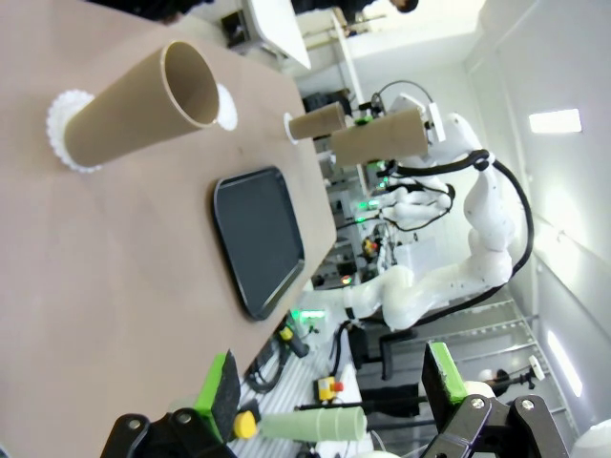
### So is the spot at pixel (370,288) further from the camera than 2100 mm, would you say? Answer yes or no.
No.

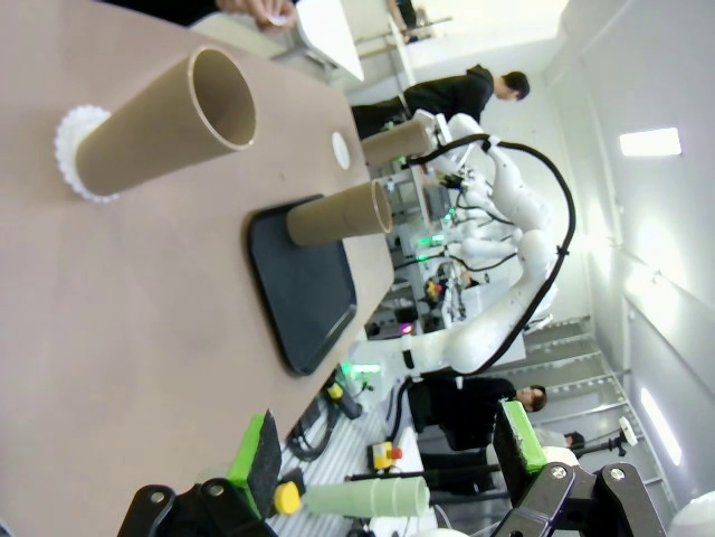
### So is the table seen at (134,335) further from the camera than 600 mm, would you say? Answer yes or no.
No.

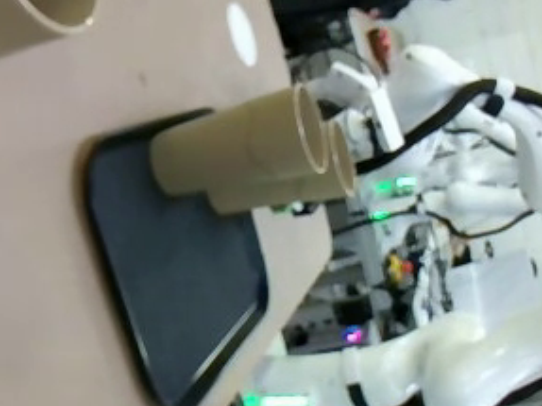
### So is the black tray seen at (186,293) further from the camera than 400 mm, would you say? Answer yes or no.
Yes.

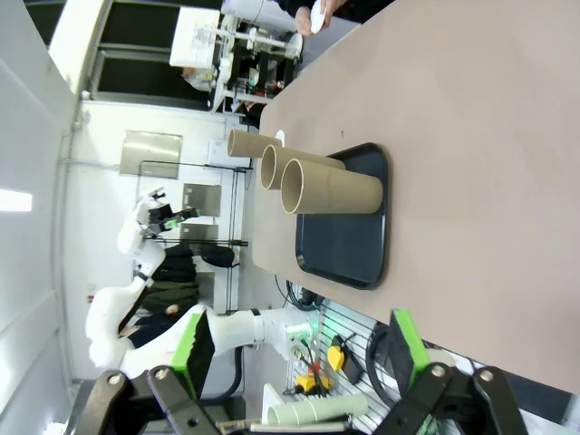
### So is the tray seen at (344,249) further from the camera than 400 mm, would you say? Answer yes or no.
Yes.

